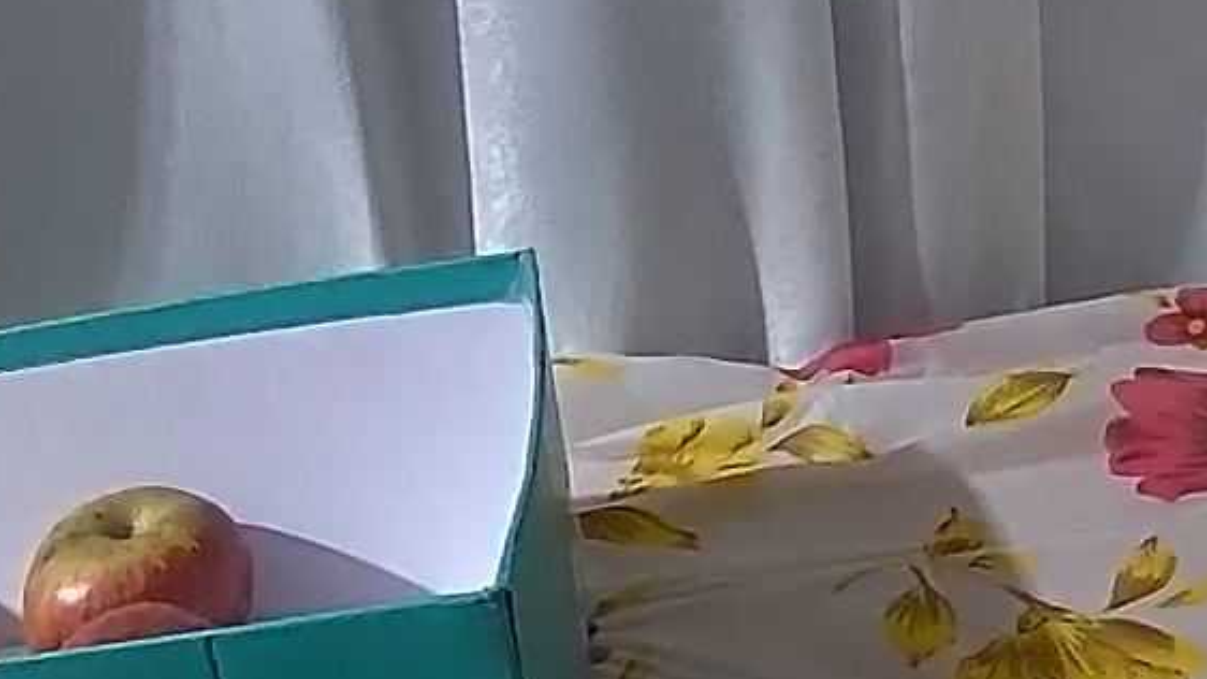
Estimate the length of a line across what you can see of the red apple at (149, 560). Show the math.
Physical span ≈ 6.5 cm
Edges: (26, 578), (247, 546)
Span in the image = √((247 − 26)² + (578 − 546)²) = 223 px
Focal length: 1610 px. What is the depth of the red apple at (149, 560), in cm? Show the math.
Distance = focal length × physical span / span in the image = 1610 × 6.5 / 223 = 46.9 cm
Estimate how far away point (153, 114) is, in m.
0.58
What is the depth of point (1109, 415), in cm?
52.7
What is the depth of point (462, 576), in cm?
50.0
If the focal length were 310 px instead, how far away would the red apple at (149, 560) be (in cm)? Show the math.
Distance = focal length × physical span / span in the image = 310 × 6.5 / 223 = 9.0 cm
